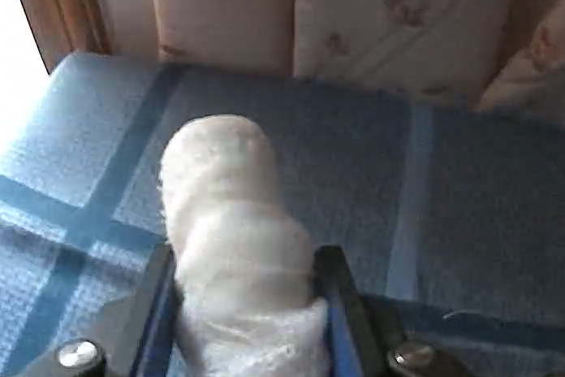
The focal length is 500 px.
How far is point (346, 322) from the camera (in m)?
0.087
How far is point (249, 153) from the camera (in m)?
0.117
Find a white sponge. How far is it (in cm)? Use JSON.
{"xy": [252, 322], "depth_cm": 9.0}
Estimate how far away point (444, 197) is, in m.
0.157
